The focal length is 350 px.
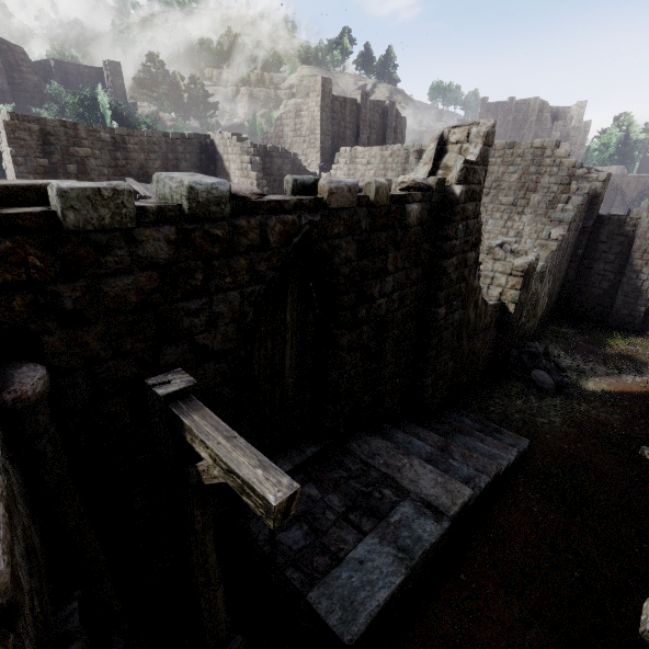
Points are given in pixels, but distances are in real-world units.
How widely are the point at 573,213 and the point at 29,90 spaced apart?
43897 millimetres

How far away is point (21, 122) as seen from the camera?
16020mm

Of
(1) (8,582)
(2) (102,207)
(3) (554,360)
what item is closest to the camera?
(1) (8,582)

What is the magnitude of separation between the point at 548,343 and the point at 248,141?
19382 mm

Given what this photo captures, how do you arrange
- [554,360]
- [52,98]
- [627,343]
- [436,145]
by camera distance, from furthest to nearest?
1. [52,98]
2. [627,343]
3. [554,360]
4. [436,145]

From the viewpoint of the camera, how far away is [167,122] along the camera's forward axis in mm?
76019

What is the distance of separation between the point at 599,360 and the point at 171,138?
25221 mm

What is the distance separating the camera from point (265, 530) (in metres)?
5.38

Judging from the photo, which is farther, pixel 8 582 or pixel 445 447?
pixel 445 447

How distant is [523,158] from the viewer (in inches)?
742

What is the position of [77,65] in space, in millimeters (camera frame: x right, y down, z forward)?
(-27689, -29022, 39272)

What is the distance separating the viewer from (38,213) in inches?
104

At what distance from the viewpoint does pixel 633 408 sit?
11.4 m

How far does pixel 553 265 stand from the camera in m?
15.9

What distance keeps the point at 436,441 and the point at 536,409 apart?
5.40m

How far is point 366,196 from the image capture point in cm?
528

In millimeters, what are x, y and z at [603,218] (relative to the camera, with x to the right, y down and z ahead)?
(14447, -5474, 17930)

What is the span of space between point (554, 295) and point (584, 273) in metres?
2.83

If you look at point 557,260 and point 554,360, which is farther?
point 557,260

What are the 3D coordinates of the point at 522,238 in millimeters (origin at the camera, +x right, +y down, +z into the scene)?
(11276, -4900, 19804)

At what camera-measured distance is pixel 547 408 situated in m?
11.3

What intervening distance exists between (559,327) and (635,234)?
19.1 feet

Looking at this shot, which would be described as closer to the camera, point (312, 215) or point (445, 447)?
point (312, 215)
